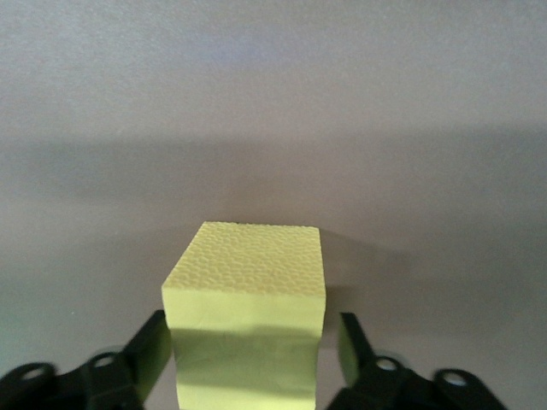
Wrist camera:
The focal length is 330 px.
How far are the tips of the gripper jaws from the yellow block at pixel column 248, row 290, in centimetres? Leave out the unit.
5.6
